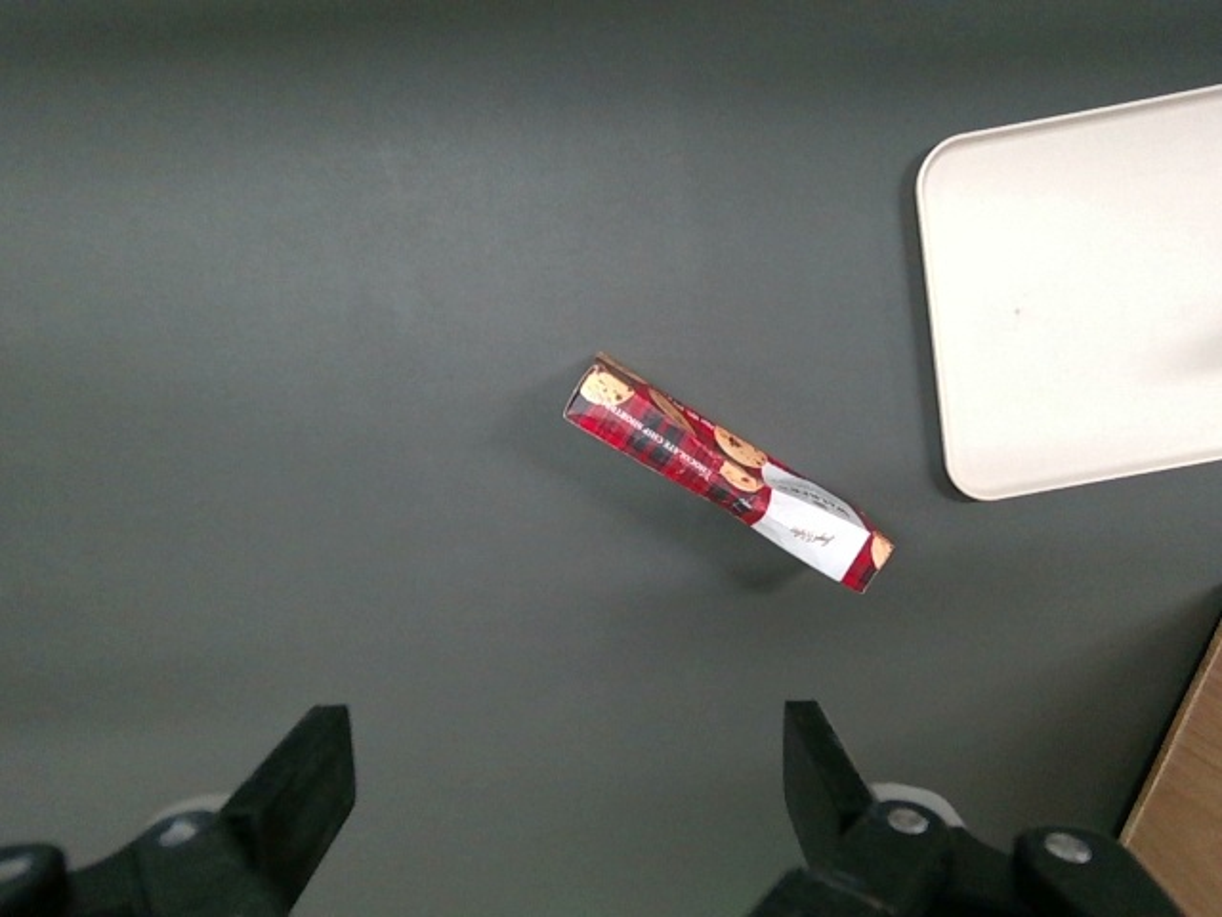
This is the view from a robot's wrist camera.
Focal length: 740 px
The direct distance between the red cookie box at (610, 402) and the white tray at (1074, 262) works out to 0.36 m.
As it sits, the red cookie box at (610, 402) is 0.09 m tall.
